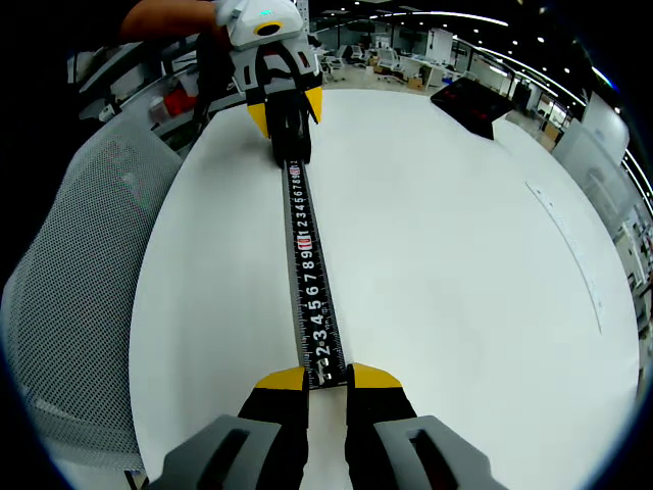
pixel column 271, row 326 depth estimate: 13.9 centimeters
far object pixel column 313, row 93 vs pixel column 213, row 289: pixel column 313, row 93
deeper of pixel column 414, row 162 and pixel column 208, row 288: pixel column 414, row 162
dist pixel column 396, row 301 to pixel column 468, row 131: 42.0 centimeters
